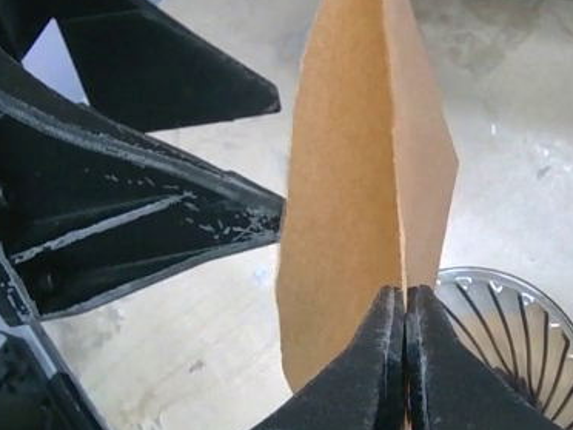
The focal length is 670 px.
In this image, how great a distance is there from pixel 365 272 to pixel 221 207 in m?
0.083

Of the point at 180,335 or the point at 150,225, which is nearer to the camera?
the point at 150,225

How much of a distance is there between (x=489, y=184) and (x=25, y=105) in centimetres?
34.6

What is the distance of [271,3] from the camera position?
65.6 centimetres

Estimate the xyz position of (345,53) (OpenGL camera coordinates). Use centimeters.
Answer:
(1.1, 3.0, -12.7)

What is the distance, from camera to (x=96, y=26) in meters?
0.275

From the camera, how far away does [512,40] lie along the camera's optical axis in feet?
1.611

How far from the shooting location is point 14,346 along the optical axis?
0.652m

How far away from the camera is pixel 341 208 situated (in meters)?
0.136

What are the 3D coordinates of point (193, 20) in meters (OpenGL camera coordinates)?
(-0.089, 0.194, -0.711)

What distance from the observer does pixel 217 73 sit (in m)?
0.286

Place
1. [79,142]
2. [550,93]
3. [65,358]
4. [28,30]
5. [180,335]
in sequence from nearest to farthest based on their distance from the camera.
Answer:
[79,142], [28,30], [550,93], [180,335], [65,358]

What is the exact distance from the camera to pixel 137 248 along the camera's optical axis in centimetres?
21.4

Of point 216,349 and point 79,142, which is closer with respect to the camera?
point 79,142

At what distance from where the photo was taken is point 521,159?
17.79 inches

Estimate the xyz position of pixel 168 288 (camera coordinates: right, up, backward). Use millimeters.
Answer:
(-98, -64, -594)

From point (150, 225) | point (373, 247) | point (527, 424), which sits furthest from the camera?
point (150, 225)

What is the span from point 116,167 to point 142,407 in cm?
40.4

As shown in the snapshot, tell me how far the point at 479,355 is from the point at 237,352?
267 mm

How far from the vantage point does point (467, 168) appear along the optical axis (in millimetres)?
472

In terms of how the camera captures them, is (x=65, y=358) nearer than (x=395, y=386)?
No

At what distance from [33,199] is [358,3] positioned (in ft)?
0.393

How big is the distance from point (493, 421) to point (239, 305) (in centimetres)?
46.9
